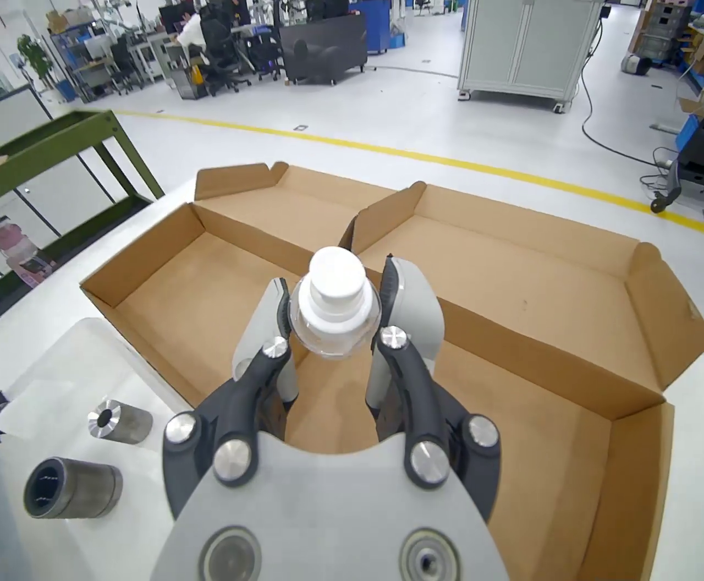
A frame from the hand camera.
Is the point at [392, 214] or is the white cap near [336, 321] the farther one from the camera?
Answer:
The point at [392, 214], by depth.
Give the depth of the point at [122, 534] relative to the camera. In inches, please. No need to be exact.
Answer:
Approximately 9 inches.
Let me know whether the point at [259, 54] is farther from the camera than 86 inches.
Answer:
Yes.
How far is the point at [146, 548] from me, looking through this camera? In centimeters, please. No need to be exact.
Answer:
I'd say 23 centimeters.
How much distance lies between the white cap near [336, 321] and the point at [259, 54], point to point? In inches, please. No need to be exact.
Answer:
Close to 207 inches.
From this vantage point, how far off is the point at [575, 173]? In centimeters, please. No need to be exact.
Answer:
Close to 149 centimeters.
